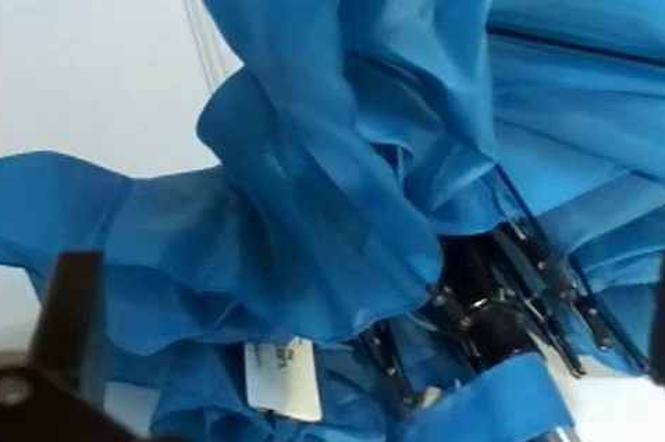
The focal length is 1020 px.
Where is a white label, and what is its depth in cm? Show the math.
Pixel: (276, 363)
Edges: (278, 346), (286, 415)
Size in pixels = sqrt((286 - 278)^2 + (415 - 346)^2) = 69 px
True size ≈ 2.6 cm
Distance from the camera = focal length * true size / size in pixels = 1020 * 2.6 / 69 = 38.4 cm
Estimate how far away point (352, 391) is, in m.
0.371
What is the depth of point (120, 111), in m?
0.689
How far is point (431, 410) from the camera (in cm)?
34.5
